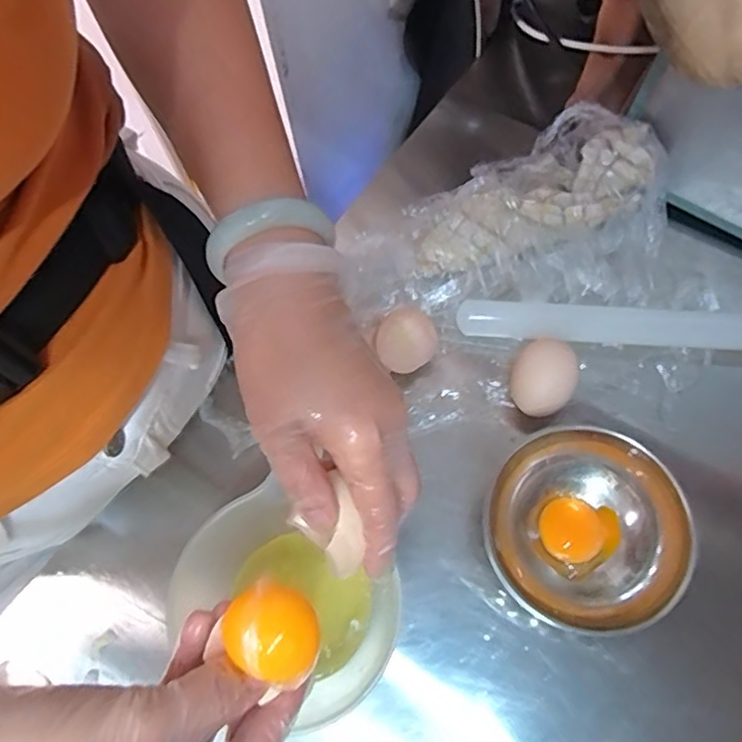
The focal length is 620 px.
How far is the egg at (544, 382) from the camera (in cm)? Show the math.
Edges: (544, 338), (544, 417)
Actual span ≈ 5.4 cm
Span in the image = 417 − 338 = 79 px
Distance = focal length × actual span / span in the image = 620 × 5.4 / 79 = 42.4 cm
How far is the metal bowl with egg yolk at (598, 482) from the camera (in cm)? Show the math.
Edges: (482, 527), (695, 528)
Actual span ≈ 12.7 cm
Span in the image = √((695 − 482)² + (528 − 527)²) = 213 px
Distance = focal length × actual span / span in the image = 620 × 12.7 / 213 = 37.0 cm
